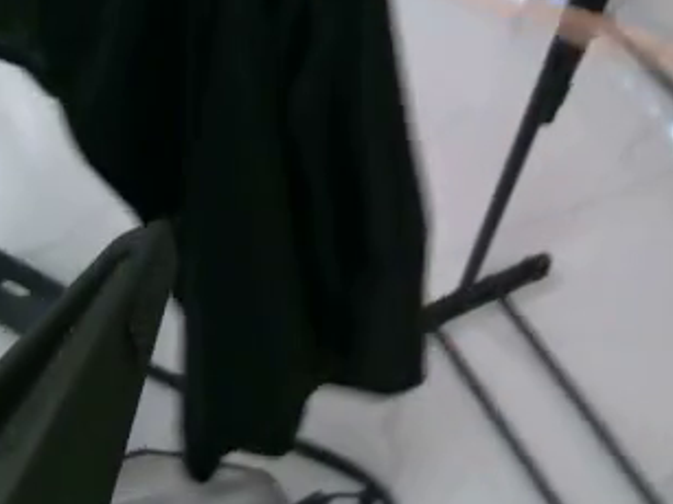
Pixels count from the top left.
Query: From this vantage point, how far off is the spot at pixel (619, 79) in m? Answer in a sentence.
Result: The range from the camera to the spot at pixel (619, 79) is 1.65 m.
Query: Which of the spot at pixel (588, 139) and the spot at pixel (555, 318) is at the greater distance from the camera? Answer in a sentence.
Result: Between the spot at pixel (588, 139) and the spot at pixel (555, 318), the object deeper in the scene is the spot at pixel (588, 139).
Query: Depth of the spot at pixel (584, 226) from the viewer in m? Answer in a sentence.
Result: The range from the camera to the spot at pixel (584, 226) is 1.39 m.
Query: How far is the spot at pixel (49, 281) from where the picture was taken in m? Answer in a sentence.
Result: Seen from the camera, the spot at pixel (49, 281) lies at a depth of 1.15 m.
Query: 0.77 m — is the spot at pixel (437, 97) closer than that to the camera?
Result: No.
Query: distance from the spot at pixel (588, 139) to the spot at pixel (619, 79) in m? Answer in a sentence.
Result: The distance separating the spot at pixel (588, 139) and the spot at pixel (619, 79) is roughly 0.23 m.
